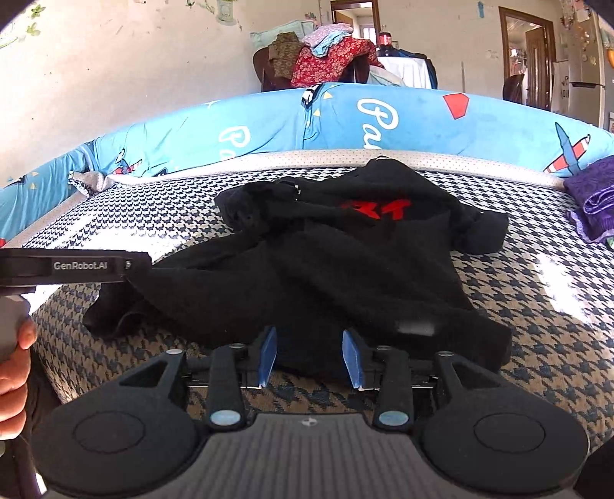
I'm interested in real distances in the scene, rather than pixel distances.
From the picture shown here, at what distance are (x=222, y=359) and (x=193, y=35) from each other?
1.571 metres

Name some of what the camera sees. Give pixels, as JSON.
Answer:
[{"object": "purple cloth", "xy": [595, 200]}]

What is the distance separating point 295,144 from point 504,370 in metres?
0.551

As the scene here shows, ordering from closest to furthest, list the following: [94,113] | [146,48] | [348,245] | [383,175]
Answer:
[348,245], [383,175], [94,113], [146,48]

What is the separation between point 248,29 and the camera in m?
1.284

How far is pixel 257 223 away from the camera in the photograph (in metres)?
0.352

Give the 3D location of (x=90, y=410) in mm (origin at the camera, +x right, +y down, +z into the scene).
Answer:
(-52, 34, 47)

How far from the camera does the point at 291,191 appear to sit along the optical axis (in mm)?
363

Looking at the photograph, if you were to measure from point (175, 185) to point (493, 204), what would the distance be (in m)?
0.639

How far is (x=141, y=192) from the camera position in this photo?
1.945 ft

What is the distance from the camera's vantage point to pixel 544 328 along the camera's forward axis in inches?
7.19

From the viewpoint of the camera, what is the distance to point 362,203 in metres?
0.380

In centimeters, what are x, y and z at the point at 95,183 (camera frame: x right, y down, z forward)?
(-66.0, -25.8, 67.7)

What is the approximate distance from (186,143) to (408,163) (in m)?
0.517

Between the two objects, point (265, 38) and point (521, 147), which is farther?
point (265, 38)

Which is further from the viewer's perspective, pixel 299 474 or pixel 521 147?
pixel 521 147

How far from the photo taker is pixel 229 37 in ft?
3.890

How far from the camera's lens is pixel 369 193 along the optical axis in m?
0.367
